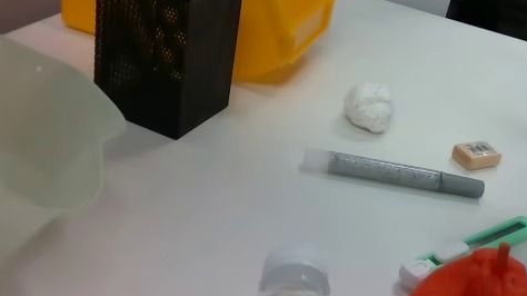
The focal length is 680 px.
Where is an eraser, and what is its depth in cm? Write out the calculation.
Position in the image: (477, 155)
Endpoints: (454, 157), (499, 153)
Span in the image = √((499 − 454)² + (157 − 153)²) = 45 px
True span ≈ 3.5 cm
Depth = focal length × true span ÷ span in the image = 680 × 3.5 ÷ 45 = 52.9 cm
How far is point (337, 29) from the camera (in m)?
0.732
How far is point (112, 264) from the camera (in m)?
0.354
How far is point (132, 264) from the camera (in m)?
0.357
